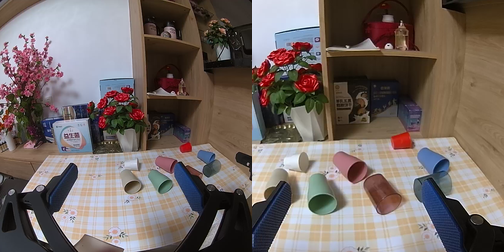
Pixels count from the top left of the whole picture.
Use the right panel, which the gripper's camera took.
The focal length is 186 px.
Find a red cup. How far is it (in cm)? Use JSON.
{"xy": [400, 140], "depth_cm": 67.1}
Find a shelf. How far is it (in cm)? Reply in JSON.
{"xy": [379, 53], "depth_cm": 59.3}
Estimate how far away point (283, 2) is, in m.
0.763
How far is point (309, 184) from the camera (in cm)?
46.6
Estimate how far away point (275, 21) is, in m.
0.812
